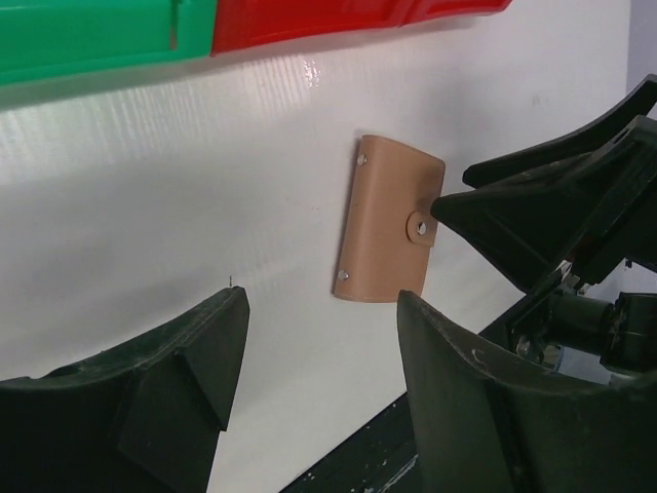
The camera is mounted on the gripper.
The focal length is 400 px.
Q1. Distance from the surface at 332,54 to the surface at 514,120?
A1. ~0.222 m

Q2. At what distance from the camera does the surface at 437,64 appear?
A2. ~0.296 m

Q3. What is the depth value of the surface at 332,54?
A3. ~0.237 m

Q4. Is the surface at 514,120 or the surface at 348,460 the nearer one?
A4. the surface at 348,460

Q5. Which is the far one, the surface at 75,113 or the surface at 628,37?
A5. the surface at 628,37

